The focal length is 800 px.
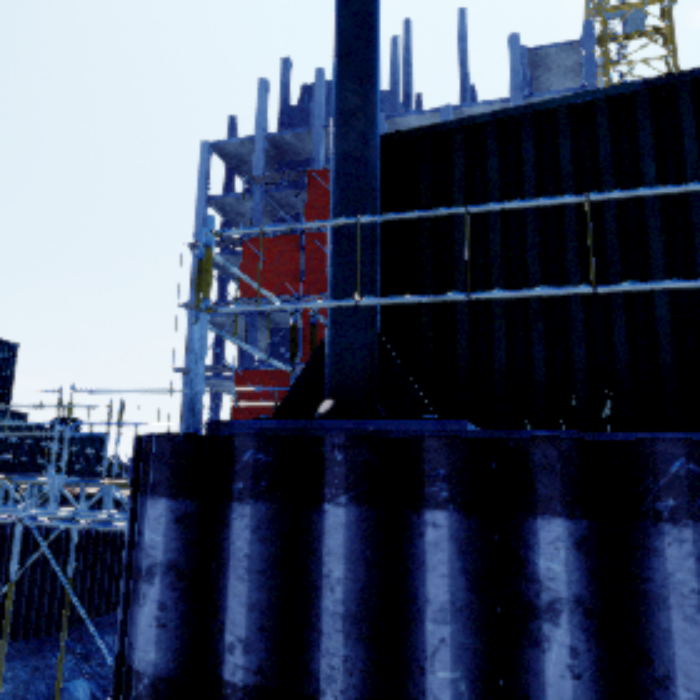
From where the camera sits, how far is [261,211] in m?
50.3

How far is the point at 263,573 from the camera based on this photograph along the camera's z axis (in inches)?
164

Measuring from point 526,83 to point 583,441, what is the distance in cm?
5586

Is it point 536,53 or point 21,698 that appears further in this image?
point 536,53

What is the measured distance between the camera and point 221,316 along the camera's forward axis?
1951 inches

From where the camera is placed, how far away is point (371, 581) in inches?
160

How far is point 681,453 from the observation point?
3742 millimetres

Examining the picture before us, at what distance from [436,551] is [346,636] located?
60cm

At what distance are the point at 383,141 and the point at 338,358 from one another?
2.28 metres

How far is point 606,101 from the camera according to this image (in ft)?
19.0

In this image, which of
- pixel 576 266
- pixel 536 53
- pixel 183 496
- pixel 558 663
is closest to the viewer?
pixel 558 663

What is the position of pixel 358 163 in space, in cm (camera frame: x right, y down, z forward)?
(3, -124, 524)

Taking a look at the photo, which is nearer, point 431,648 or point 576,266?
point 431,648

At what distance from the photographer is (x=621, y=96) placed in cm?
579

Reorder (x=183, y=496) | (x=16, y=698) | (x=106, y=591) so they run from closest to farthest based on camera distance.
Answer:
(x=183, y=496)
(x=16, y=698)
(x=106, y=591)

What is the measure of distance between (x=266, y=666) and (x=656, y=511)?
1971 millimetres

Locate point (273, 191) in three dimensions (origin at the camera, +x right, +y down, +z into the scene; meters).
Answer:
(-5.13, -10.30, 50.34)

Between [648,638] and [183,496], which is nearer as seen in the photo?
[648,638]

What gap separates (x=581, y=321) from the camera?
5.58 metres

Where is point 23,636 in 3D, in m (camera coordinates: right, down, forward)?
(-8.90, 7.66, 21.22)

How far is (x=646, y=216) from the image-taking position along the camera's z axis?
5543 mm

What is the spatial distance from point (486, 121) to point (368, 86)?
1160mm

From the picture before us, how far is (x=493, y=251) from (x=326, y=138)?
4768 cm
